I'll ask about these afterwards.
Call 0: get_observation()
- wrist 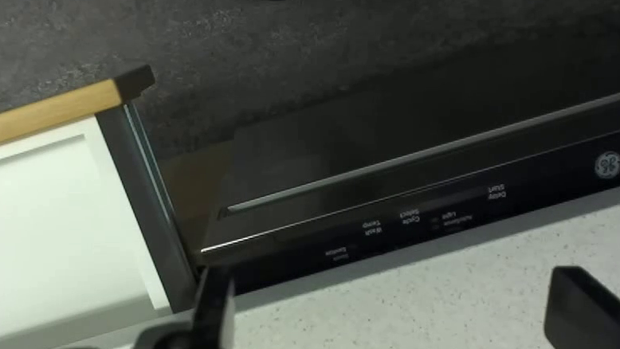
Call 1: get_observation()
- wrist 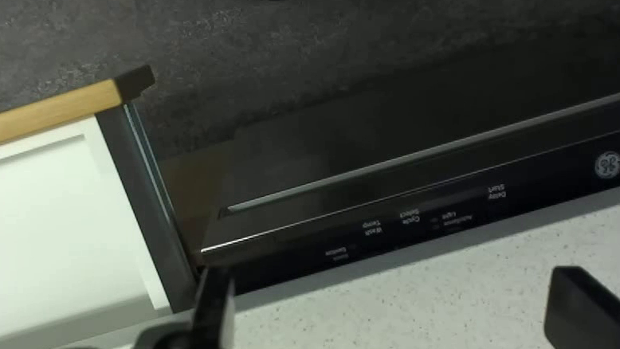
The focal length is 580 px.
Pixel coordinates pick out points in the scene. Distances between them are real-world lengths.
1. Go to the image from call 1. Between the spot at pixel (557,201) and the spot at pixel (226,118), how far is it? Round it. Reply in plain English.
As the crow flies, the spot at pixel (226,118) to the spot at pixel (557,201) is 85 cm.
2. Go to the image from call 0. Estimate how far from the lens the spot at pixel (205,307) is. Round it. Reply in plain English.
The spot at pixel (205,307) lies at roughly 13 cm from the camera.
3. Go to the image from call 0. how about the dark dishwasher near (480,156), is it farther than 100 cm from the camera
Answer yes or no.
no
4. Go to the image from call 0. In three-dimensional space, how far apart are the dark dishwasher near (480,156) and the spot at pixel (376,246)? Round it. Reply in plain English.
Measured in 3D, the distance from the dark dishwasher near (480,156) to the spot at pixel (376,246) is 12 cm.
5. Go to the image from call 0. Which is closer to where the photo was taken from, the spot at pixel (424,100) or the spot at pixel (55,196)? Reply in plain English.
Of the spot at pixel (424,100) and the spot at pixel (55,196), the shallower in depth is the spot at pixel (55,196).
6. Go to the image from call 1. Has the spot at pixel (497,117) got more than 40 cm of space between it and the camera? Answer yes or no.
yes
